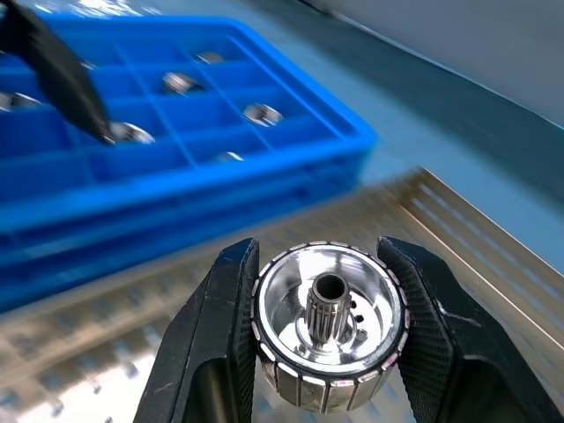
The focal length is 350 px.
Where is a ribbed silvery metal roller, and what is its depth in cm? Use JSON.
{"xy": [330, 337], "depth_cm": 7.3}
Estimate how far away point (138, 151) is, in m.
0.21
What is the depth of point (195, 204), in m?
0.19
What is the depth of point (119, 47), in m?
0.31
